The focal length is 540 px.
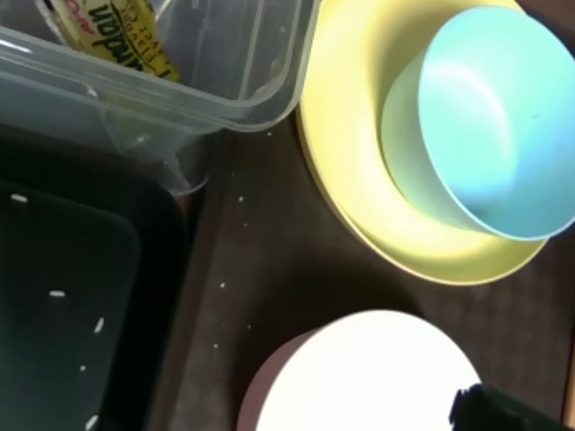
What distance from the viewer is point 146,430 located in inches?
8.02

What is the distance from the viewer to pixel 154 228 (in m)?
0.233

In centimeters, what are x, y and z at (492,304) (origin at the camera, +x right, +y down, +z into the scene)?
(11.6, 5.2, 32.9)

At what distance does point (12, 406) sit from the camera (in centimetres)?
20.5

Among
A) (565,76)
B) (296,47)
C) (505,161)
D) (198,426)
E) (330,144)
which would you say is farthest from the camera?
(505,161)

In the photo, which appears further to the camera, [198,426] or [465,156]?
[465,156]

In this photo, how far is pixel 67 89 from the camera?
6.19 inches

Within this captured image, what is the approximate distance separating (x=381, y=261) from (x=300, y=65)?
15.5 cm

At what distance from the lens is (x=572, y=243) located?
367mm

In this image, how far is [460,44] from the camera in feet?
1.026

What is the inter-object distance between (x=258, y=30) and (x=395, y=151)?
0.404ft

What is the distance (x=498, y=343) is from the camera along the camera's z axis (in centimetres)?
32.7

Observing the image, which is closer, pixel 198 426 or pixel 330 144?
pixel 198 426

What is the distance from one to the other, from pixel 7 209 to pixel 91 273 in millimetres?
44

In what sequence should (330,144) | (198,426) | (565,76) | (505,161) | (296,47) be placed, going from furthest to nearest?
(505,161)
(565,76)
(330,144)
(198,426)
(296,47)

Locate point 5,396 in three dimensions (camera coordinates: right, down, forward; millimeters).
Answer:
(-113, 73, 204)

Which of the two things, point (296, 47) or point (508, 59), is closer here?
point (296, 47)

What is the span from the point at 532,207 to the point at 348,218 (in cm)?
10.6

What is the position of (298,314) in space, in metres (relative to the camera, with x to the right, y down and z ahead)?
(0.005, 0.049, 0.271)

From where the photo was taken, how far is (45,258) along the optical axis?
219 millimetres

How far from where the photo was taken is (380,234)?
0.973 ft

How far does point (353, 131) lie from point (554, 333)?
0.178 metres

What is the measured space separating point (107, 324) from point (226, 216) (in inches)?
2.96
